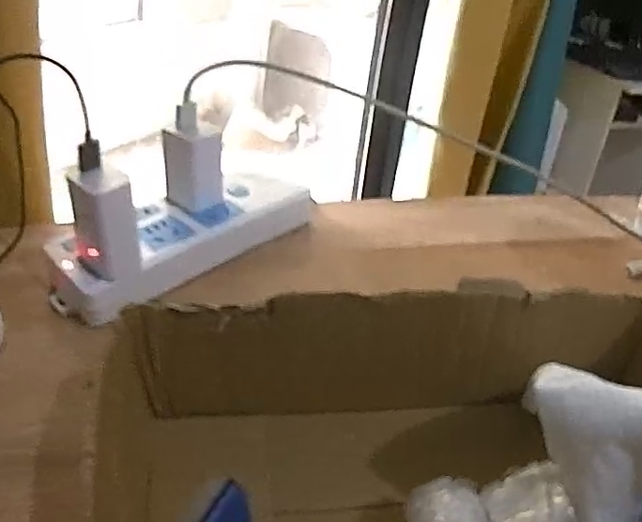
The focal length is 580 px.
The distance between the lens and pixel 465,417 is 277 mm.
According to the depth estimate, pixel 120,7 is 1659 mm from the camera.
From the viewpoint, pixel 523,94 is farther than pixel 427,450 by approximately 778 mm.
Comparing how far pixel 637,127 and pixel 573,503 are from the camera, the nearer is pixel 573,503.
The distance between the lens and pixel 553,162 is 1250 mm.
